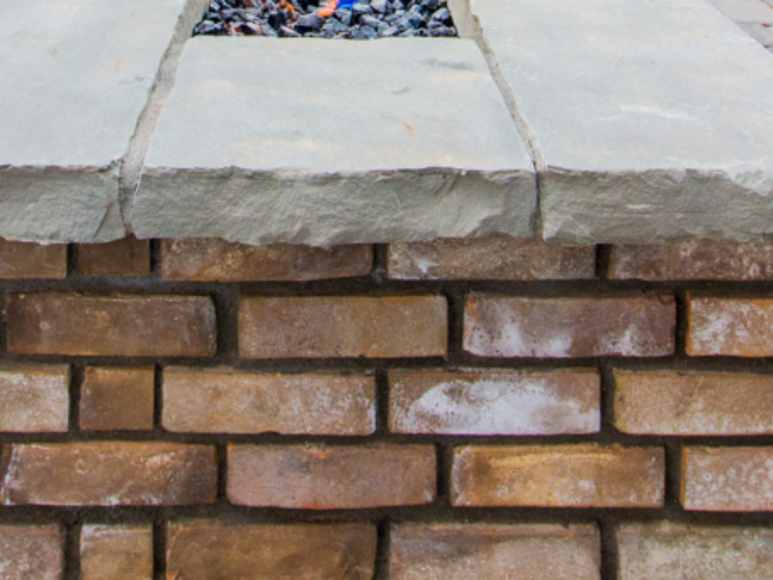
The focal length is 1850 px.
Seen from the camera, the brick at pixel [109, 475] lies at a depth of 1.7 meters.
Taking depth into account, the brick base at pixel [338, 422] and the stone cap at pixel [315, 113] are 0.3 meters apart.
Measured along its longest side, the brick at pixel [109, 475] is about 0.2 meters.
